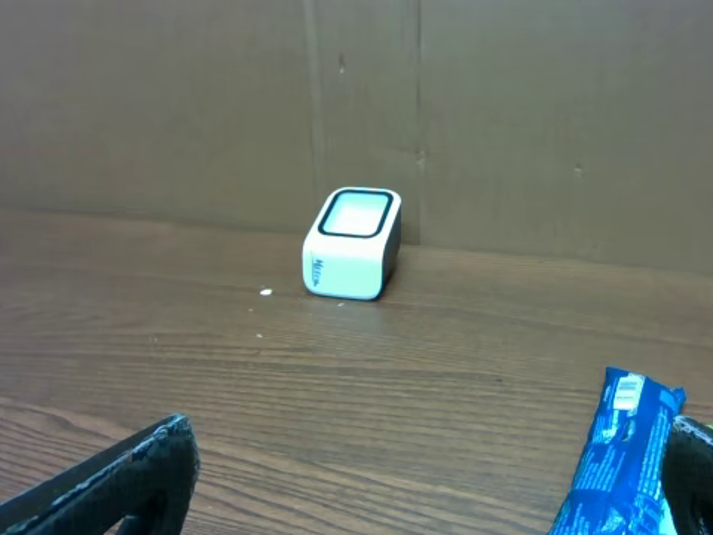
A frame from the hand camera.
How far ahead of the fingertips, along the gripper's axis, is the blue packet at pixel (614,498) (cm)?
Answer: 11.1
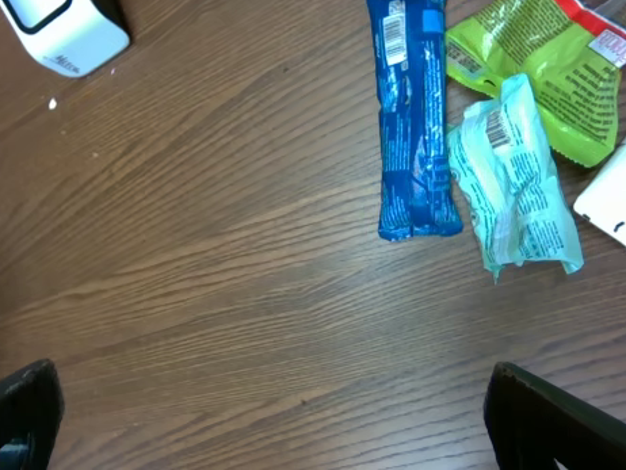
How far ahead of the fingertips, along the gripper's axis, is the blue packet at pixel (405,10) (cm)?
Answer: 28.6
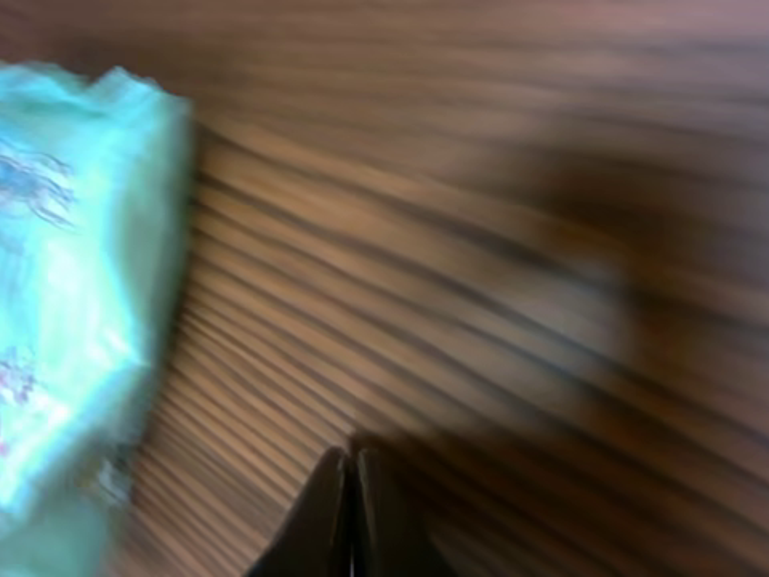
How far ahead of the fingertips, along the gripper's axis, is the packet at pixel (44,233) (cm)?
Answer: 2.9
